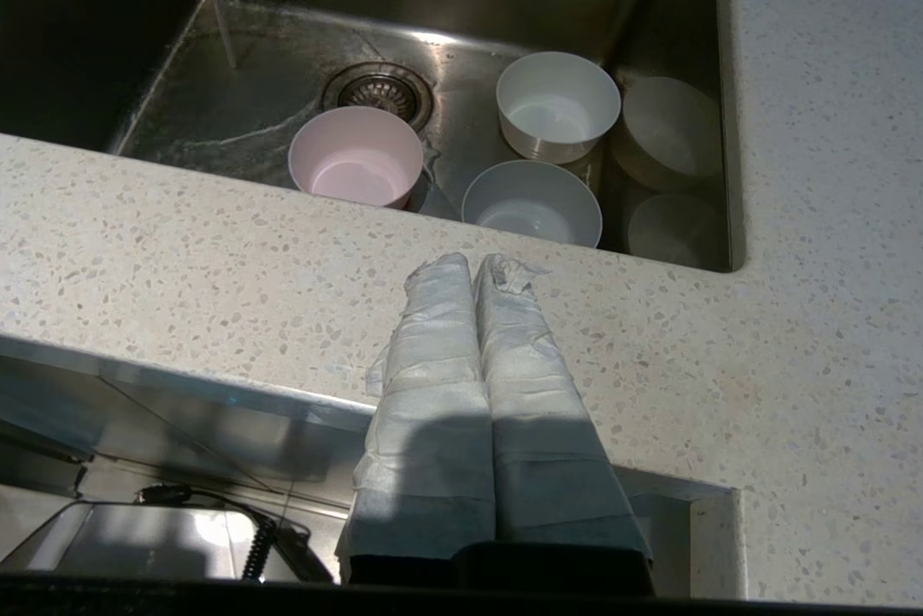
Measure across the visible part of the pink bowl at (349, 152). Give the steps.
Physical size ≈ 13.3 cm
Opposite edges: (292, 141), (421, 166)
Apparent size = √((421 - 292)² + (166 - 141)²) = 131 px
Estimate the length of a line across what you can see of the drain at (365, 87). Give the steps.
Physical size ≈ 11.8 cm
Opposite edges: (330, 80), (431, 102)
Apparent size = √((431 - 330)² + (102 - 80)²) = 103 px
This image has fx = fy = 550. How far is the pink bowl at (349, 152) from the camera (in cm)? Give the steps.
Distance from the camera = focal length · physical size / apparent size = 550 · 13.3 / 131 = 55.8 cm
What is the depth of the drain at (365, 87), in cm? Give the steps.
Distance from the camera = focal length · physical size / apparent size = 550 · 11.8 / 103 = 63.0 cm
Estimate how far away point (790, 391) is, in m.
0.219
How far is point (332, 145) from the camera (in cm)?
58.0
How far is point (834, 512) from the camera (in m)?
0.198
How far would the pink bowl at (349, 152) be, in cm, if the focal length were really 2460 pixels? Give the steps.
Distance from the camera = focal length · physical size / apparent size = 2460 · 13.3 / 131 = 249.8 cm
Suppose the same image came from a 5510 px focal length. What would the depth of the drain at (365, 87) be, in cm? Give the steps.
Distance from the camera = focal length · physical size / apparent size = 5510 · 11.8 / 103 = 631.2 cm
